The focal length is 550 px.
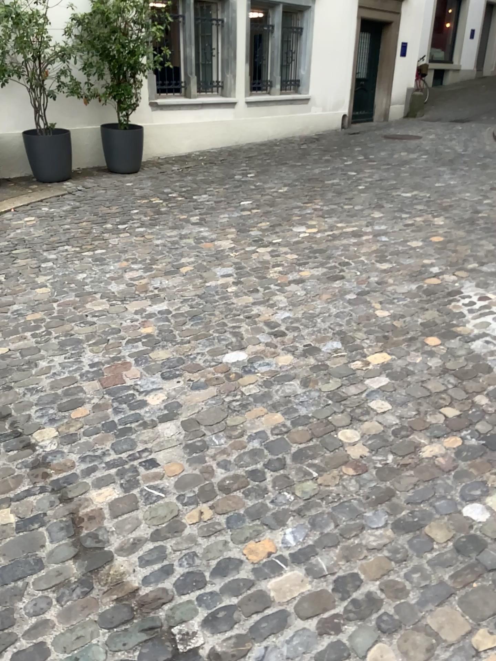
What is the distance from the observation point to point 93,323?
10.7 ft

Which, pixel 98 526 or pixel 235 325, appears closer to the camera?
pixel 98 526

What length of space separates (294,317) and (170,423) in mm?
1191

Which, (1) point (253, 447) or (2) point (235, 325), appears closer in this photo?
(1) point (253, 447)

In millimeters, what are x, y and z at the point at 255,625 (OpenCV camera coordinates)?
(25, 847, 1539)

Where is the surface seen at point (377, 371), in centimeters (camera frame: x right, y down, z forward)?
(66, 25, 277)

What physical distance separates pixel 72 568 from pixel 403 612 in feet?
3.35

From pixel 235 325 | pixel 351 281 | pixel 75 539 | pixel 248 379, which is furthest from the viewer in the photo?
pixel 351 281

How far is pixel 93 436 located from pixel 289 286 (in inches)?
72.2

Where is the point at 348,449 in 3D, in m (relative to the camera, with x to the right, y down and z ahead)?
(0.42, 0.52, 2.25)

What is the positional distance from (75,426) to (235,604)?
1129 mm

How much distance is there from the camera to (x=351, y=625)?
1.54 m

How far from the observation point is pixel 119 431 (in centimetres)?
237

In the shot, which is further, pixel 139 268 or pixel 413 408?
pixel 139 268

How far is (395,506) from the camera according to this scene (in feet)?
6.42

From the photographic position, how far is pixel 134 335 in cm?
311

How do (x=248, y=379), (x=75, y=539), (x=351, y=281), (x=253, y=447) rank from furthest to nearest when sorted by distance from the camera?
(x=351, y=281)
(x=248, y=379)
(x=253, y=447)
(x=75, y=539)

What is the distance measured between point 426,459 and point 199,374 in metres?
1.15

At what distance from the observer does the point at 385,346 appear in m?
2.99

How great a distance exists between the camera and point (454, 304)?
11.3 feet

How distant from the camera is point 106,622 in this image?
1564 mm

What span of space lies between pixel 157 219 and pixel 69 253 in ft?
3.20

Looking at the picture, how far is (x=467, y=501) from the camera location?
1.97 m
